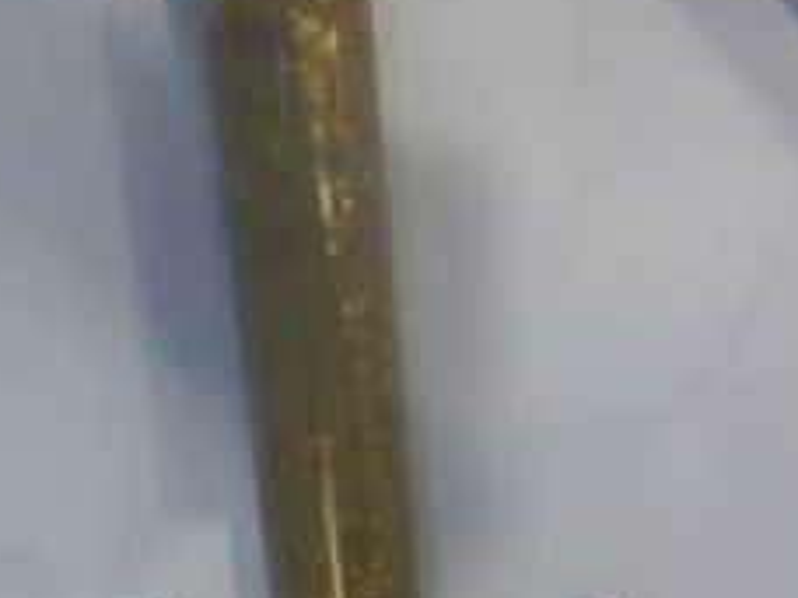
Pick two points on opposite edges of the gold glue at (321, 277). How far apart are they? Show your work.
Real size ≈ 1.3 cm
Edges: (240, 285), (390, 272)
Apparent size = √((390 − 240)² + (285 − 272)²) = 151 px
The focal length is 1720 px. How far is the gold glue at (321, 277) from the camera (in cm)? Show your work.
Distance = focal length × real size / apparent size = 1720 × 1.3 / 151 = 14.8 cm
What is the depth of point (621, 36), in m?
0.15
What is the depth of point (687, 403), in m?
0.17
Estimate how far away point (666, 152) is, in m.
0.16
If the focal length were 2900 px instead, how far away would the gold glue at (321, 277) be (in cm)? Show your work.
Distance = focal length × real size / apparent size = 2900 × 1.3 / 151 = 25.0 cm
